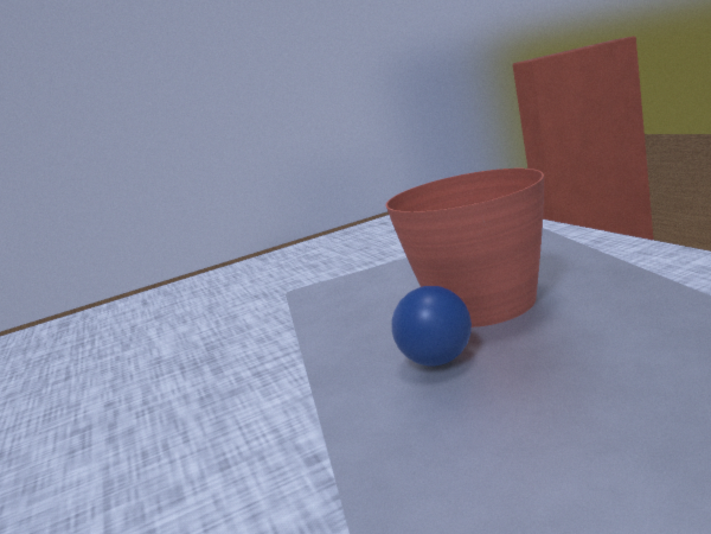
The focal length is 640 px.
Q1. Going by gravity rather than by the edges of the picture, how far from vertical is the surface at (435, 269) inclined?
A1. 12°

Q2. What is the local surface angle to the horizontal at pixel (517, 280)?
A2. 77°

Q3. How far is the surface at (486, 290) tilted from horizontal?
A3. 77°

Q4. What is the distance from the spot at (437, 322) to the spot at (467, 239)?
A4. 6 cm

